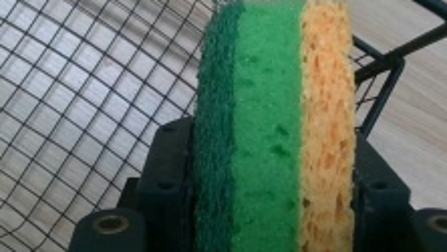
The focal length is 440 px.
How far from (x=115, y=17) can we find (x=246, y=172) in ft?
0.60

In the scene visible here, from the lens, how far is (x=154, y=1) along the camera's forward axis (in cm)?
23.0

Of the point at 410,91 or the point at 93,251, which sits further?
the point at 410,91

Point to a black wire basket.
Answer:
(40, 85)

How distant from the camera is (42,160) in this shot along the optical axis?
8.41 inches

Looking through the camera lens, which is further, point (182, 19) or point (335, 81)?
point (182, 19)

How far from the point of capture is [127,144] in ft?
0.72

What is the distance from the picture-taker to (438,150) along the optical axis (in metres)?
0.24

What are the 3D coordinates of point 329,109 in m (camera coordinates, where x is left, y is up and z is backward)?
(-0.017, 0.003, -0.071)

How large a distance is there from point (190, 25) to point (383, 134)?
0.12m

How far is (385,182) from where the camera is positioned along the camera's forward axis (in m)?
0.08

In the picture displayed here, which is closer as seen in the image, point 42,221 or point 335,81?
point 335,81

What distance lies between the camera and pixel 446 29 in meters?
0.12

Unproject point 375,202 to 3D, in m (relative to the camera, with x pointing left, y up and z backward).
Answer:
(-0.026, -0.013, -0.076)

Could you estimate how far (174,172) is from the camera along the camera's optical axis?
0.08m

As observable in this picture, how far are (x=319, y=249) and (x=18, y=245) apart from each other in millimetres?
183

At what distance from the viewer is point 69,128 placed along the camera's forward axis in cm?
21.7

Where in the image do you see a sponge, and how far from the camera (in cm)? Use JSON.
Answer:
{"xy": [274, 186], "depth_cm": 6.8}

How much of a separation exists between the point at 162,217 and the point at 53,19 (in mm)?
181
